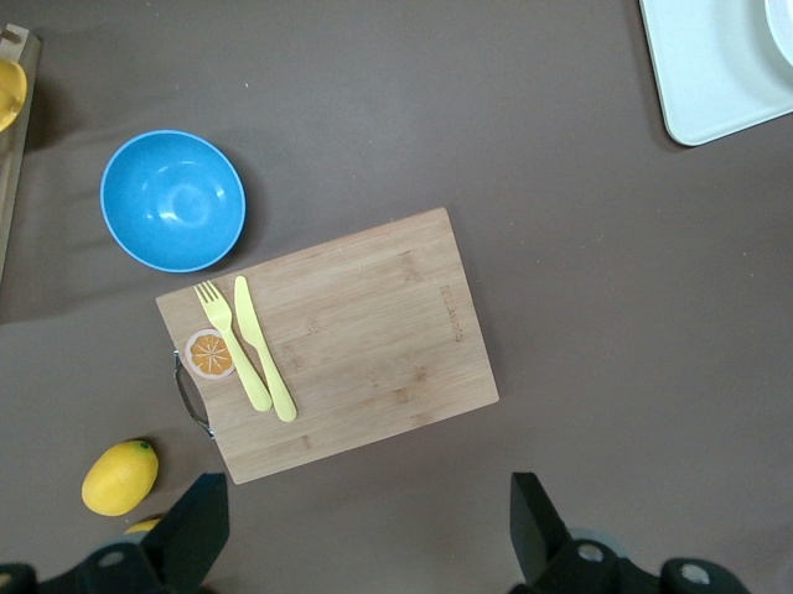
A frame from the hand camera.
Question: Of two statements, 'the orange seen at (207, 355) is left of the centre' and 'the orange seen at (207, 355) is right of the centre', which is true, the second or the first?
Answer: the first

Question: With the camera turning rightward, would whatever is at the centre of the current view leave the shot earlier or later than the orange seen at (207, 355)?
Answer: later

